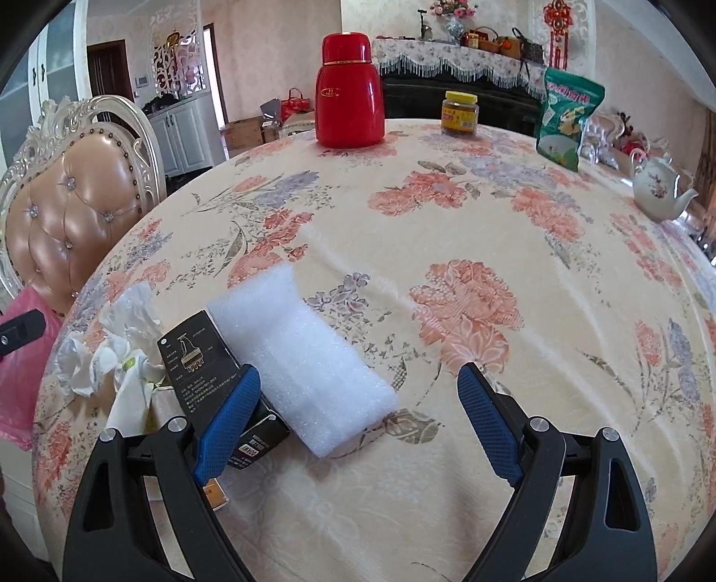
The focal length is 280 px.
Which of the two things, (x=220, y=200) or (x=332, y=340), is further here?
(x=220, y=200)

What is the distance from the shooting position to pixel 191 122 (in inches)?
82.37

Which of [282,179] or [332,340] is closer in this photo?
[332,340]

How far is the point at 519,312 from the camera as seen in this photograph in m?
0.19

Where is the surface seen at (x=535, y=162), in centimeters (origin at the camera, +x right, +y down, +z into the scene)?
(37.3, -28.2, 44.8)

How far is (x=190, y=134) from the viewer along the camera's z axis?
2189 millimetres

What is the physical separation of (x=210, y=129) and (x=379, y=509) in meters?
3.43

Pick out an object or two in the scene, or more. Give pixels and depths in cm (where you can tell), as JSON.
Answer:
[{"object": "white teapot", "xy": [659, 189]}, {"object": "foam block", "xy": [300, 357], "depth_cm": 13.4}, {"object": "red flask", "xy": [349, 94], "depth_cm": 39.1}, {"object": "yellow-lidded jar", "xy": [460, 112], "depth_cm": 49.0}, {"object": "black box", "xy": [202, 357], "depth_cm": 12.6}, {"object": "green snack bag", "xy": [566, 117]}]

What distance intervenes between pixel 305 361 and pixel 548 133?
0.69m

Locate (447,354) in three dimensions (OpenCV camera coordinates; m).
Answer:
(0.056, 0.037, 0.168)

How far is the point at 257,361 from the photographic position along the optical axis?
13.0 centimetres

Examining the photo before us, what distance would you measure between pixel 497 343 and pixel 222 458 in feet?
0.57

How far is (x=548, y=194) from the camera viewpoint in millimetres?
344

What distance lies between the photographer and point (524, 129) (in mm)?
1758

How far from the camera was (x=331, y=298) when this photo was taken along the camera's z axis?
0.21 metres

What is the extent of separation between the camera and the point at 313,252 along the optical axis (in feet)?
0.81

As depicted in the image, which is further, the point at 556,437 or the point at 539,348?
the point at 539,348

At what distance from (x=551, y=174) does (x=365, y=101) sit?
38.3cm
